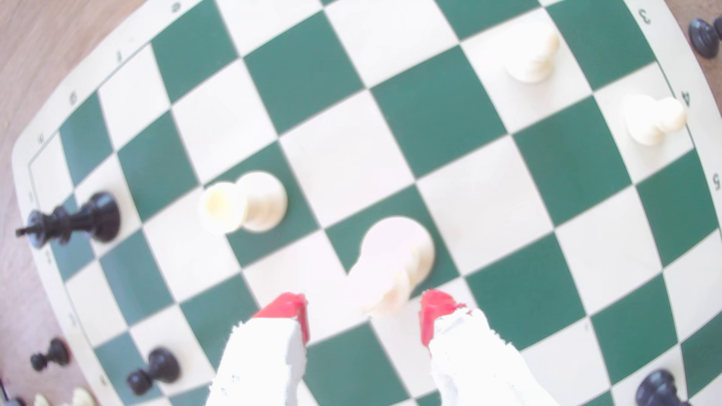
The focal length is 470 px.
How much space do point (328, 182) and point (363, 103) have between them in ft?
0.10

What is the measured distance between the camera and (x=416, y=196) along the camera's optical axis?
0.16 metres

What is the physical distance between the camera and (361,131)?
0.16 meters

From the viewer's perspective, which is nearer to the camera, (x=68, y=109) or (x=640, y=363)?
(x=640, y=363)

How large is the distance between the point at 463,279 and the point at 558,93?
0.07 metres

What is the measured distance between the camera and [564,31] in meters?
0.15

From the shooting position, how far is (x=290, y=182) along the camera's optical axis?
16.4 cm

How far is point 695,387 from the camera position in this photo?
5.79 inches

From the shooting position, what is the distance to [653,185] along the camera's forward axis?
14.6 centimetres

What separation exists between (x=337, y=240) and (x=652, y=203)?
12.0cm

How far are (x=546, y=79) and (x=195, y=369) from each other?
0.18 meters

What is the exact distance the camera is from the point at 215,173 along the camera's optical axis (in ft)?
0.55

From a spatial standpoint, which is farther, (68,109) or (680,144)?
(68,109)

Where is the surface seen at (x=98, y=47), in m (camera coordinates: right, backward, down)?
(-0.139, -0.173, -0.082)

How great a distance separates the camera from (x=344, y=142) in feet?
0.53

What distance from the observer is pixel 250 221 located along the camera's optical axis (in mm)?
149

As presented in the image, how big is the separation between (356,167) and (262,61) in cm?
5.5

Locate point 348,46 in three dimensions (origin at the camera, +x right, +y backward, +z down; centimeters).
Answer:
(-1.1, -15.8, -6.0)

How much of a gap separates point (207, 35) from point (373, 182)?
9.2 centimetres

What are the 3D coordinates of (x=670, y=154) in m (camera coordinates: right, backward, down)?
(0.112, -0.144, -0.022)

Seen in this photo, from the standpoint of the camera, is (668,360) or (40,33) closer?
(668,360)
